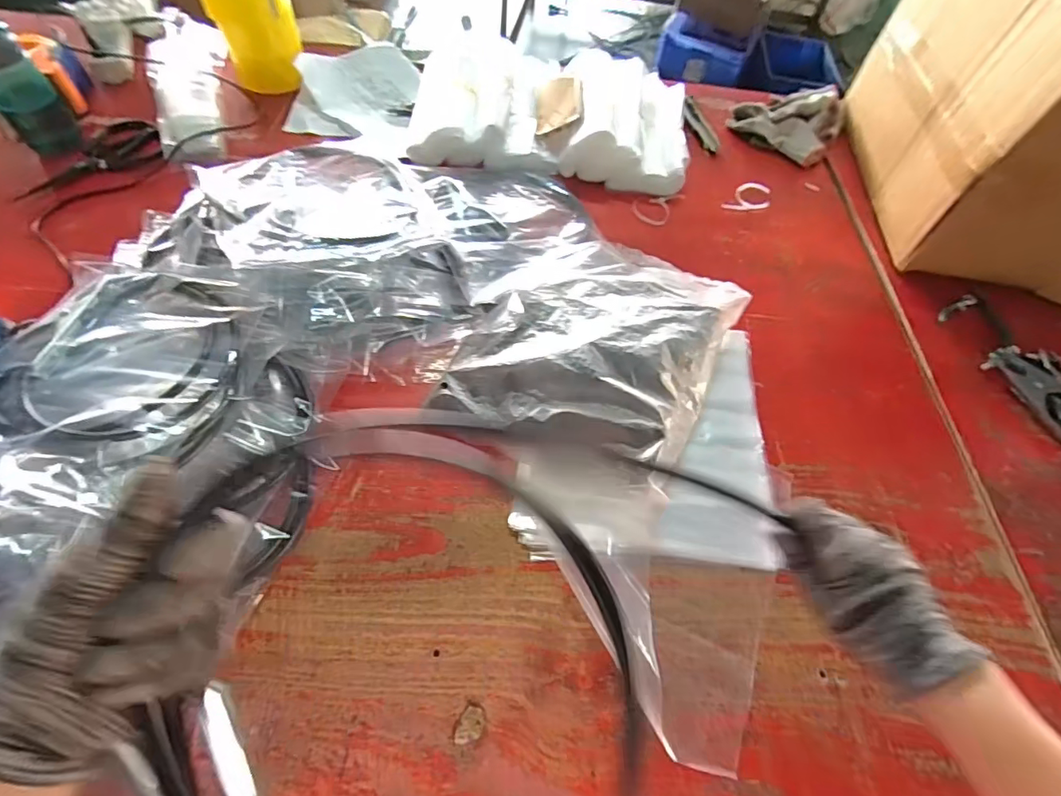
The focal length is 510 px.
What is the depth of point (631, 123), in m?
0.824
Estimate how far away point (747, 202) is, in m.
0.837
